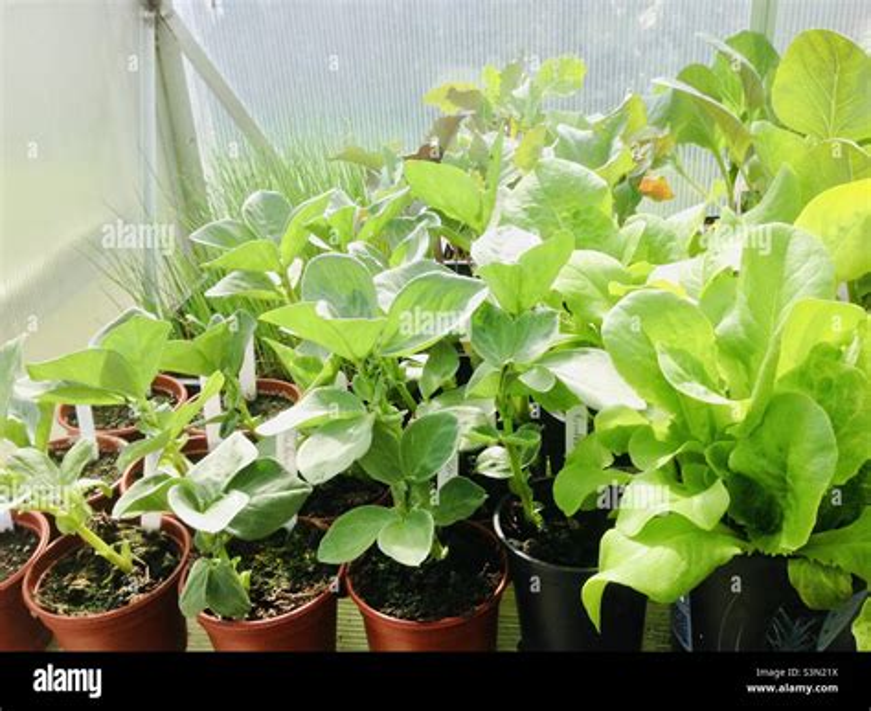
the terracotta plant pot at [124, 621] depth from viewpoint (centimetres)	75
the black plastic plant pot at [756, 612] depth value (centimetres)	68
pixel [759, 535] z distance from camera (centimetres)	66
